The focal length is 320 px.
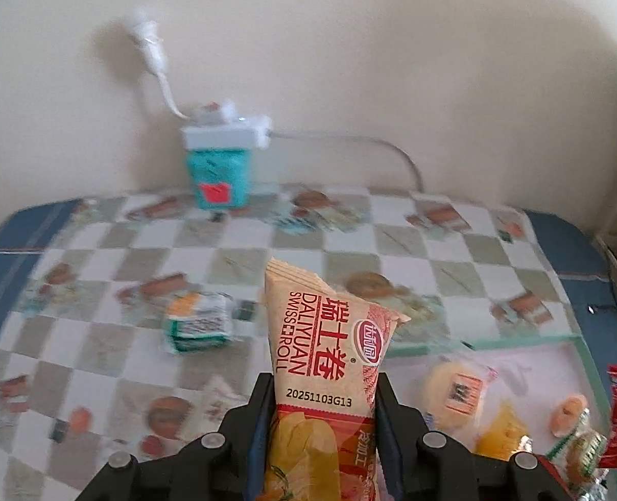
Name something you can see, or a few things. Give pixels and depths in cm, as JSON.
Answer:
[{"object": "round bun", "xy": [459, 390], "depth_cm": 20.3}, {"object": "green-and-white packet", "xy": [198, 326], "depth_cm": 27.0}, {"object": "orange Swiss roll packet", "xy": [321, 359], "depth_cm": 10.1}, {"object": "checked tablecloth", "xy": [91, 359], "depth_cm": 26.2}, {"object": "yellow jelly", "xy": [505, 431], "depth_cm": 17.3}, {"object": "white power adapter", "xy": [220, 135], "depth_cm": 37.9}]

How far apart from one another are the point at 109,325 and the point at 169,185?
0.909 feet

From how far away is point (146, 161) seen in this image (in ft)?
1.524

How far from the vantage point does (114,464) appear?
55 mm

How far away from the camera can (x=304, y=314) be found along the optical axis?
0.113 m

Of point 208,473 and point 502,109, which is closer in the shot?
point 208,473

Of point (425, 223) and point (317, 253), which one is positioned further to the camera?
point (425, 223)

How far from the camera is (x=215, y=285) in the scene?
340mm

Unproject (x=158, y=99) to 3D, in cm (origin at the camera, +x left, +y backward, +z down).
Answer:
(22.4, -39.7, -23.6)

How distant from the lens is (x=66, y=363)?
0.254 metres

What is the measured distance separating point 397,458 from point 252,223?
380 mm

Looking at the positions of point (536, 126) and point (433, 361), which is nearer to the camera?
point (433, 361)

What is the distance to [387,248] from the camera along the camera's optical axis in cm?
39.0

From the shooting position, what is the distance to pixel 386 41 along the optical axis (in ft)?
1.120

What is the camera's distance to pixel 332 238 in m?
0.400

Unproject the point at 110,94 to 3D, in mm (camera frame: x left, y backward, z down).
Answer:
(308, -380, -260)

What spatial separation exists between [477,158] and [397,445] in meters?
0.497

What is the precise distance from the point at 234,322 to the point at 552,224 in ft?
1.918
